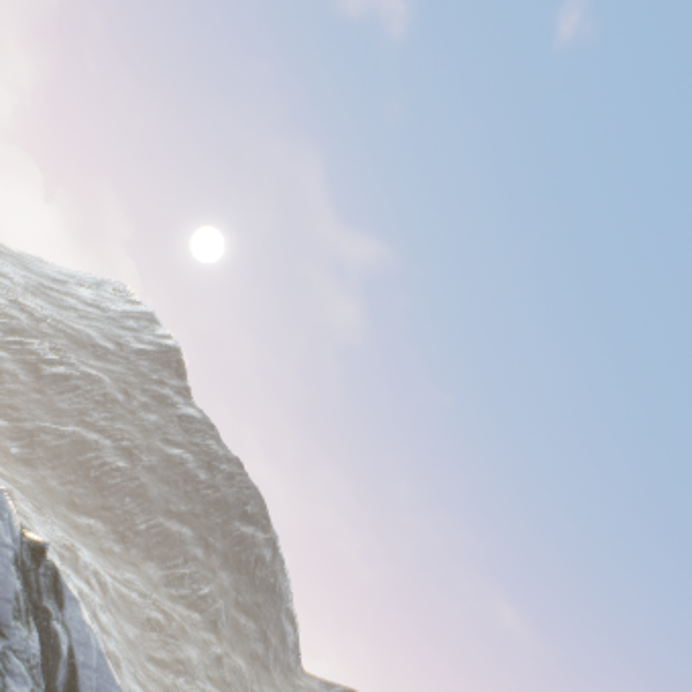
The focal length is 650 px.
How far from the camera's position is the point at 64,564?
180 ft

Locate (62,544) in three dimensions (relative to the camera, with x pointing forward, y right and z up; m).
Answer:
(58.39, -28.04, -19.46)

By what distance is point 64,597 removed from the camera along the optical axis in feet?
73.8

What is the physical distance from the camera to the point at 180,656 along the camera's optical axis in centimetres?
6801

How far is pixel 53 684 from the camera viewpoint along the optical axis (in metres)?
20.3

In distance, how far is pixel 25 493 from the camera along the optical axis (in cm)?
7100

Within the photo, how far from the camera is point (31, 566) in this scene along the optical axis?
72.3 feet

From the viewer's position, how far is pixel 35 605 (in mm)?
21338

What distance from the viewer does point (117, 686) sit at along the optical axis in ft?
77.1

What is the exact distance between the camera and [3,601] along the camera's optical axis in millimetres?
19199
